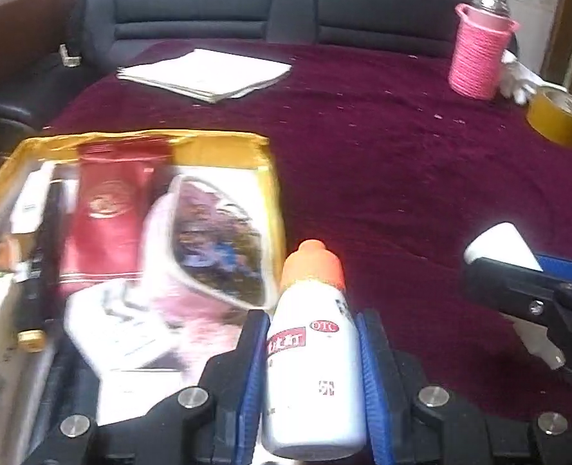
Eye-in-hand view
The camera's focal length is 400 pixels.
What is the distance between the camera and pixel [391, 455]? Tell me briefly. Close to 65 millimeters.
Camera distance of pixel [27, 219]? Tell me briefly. 195 millimeters or so.
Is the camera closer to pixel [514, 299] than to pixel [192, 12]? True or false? True
